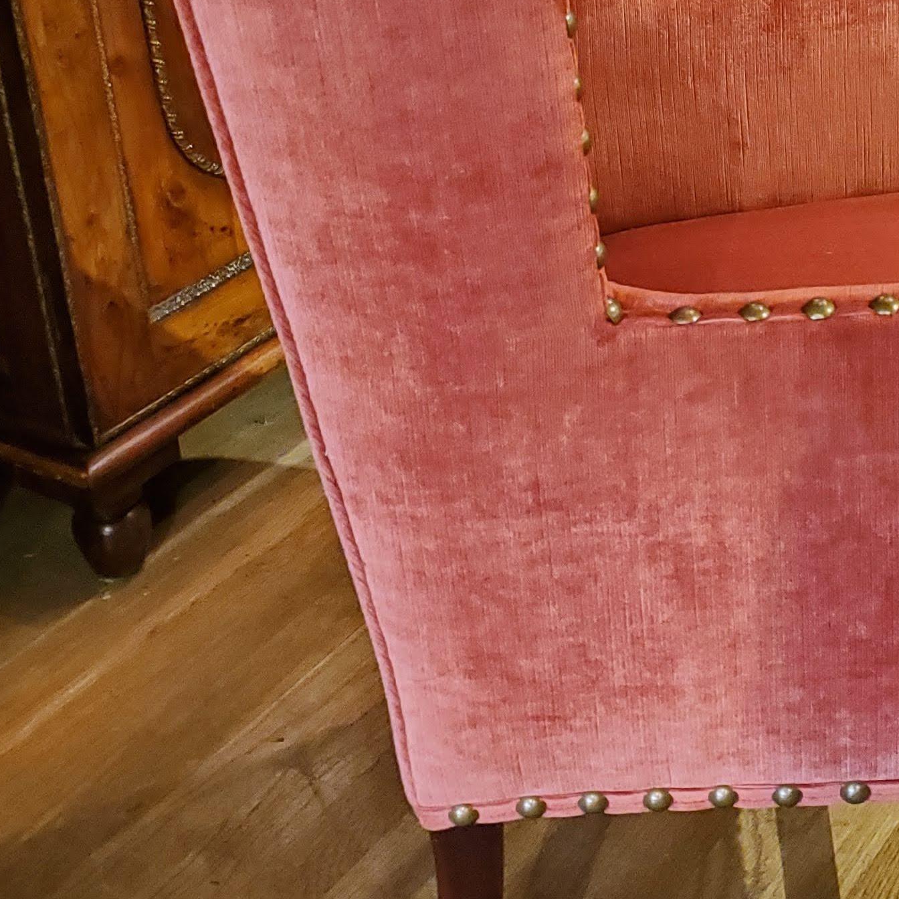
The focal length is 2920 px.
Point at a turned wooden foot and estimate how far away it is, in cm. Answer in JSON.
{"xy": [122, 516], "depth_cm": 252.5}
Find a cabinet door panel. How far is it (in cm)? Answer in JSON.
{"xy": [97, 31], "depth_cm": 236.1}
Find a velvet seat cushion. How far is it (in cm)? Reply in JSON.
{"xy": [889, 241], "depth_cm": 204.0}
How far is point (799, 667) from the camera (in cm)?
176.6
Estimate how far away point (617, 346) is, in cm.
167.2
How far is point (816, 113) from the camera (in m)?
2.114
